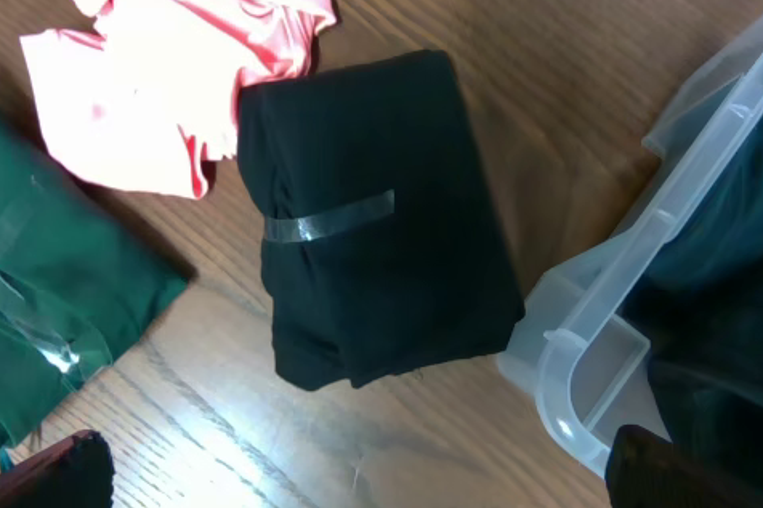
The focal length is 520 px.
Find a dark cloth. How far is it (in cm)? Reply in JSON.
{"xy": [396, 292], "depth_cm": 27.0}
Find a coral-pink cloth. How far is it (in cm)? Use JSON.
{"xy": [137, 85], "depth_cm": 29.4}
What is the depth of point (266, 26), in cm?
28.9
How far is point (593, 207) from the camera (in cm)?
32.4
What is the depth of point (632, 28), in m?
0.334
